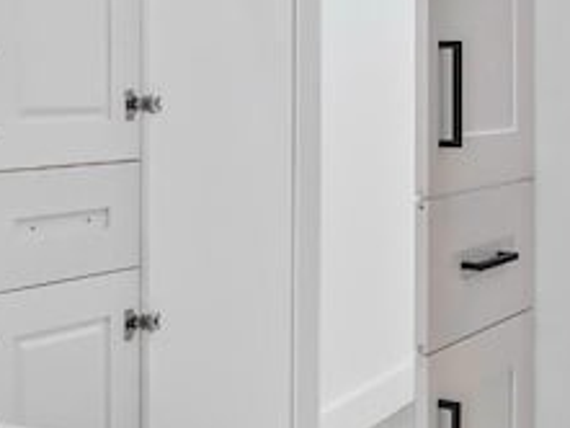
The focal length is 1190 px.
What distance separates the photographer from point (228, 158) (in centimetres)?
287

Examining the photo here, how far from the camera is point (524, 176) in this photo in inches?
83.4

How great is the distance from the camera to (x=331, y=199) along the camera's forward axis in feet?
15.1

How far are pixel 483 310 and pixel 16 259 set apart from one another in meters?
0.89

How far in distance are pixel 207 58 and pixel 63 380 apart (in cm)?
81

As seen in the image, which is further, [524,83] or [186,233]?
[186,233]

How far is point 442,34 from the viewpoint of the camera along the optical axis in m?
1.76

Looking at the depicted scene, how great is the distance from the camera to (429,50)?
5.65 feet

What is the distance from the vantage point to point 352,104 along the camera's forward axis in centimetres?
471

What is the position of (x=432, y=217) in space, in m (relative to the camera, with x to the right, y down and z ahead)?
(0.22, 0.00, 1.76)

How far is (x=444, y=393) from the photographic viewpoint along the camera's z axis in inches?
72.4

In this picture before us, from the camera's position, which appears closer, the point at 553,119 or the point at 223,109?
the point at 553,119

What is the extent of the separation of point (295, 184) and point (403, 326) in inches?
90.7

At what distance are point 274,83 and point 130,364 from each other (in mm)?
835

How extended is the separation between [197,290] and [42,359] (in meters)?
0.51

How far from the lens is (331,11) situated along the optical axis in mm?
4541

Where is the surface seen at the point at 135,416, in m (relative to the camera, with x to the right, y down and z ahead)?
(-0.33, 0.44, 2.66)

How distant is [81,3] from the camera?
240 centimetres

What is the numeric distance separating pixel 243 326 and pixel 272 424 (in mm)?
297

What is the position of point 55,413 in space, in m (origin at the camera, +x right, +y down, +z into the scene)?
(-0.46, 0.40, 2.42)
